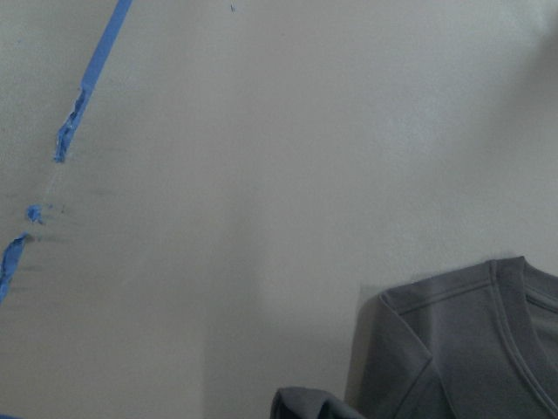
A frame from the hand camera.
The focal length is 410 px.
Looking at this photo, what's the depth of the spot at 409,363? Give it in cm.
Depth: 23.4 cm.

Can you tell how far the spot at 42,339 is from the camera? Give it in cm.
21.7 cm.

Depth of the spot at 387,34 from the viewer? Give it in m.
That's 0.322 m.

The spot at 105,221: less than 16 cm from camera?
No

